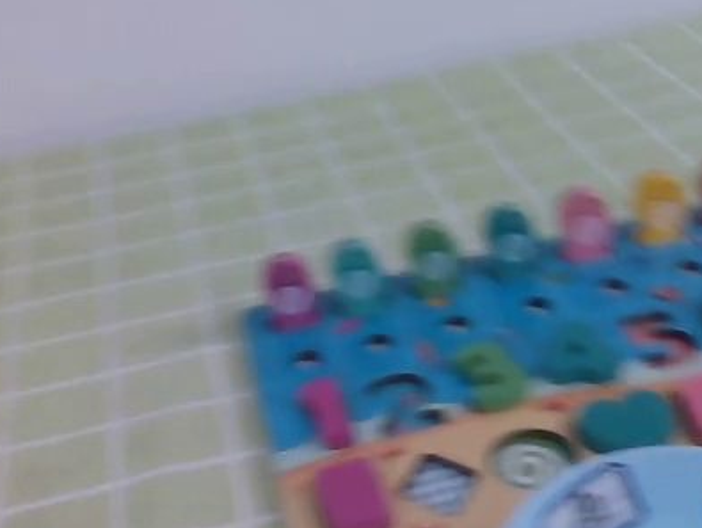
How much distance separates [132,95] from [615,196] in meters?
0.341

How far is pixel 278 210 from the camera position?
0.645 metres

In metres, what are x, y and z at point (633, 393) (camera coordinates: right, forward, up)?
(0.115, 0.436, -0.053)

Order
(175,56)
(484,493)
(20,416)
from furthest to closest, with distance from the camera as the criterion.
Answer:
(175,56) > (20,416) > (484,493)

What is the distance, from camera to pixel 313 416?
1.502 feet

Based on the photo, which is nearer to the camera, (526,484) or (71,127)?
(526,484)

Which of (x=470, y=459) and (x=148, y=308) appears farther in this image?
(x=148, y=308)

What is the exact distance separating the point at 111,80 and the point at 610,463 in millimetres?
500

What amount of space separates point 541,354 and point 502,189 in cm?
17.4

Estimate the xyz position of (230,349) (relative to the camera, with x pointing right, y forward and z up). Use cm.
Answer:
(-5.8, 52.4, -4.1)

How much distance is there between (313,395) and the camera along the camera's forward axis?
462mm

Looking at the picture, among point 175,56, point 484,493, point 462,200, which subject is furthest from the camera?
point 175,56

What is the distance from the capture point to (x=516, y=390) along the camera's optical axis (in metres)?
0.450

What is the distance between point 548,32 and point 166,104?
28.8 centimetres

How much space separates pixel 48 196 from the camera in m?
0.704

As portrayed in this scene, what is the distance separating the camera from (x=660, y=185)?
54.3 centimetres

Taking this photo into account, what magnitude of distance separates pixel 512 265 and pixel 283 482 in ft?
0.564

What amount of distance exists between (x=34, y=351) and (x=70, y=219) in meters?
0.143

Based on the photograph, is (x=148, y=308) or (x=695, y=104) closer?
(x=148, y=308)

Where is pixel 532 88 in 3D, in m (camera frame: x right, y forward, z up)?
(0.129, 0.760, 0.125)

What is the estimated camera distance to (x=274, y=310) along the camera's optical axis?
52.1cm

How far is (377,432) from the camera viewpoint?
0.448 metres

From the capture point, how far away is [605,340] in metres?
0.478
